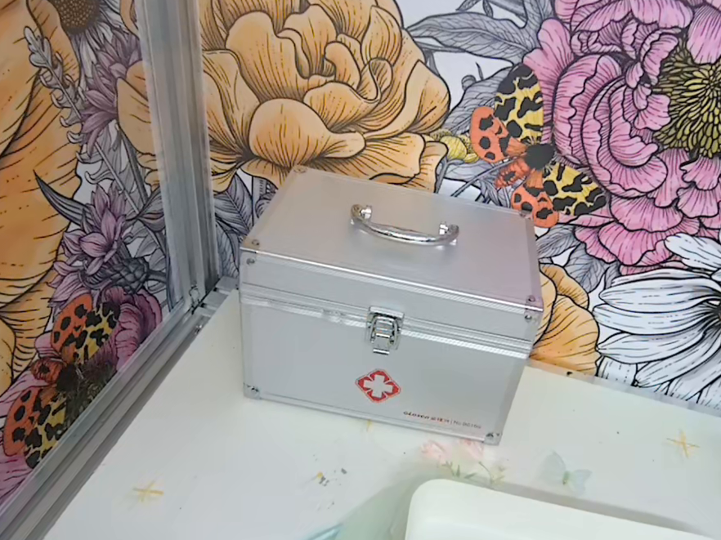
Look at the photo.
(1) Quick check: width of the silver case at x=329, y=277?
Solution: 24.9 cm.
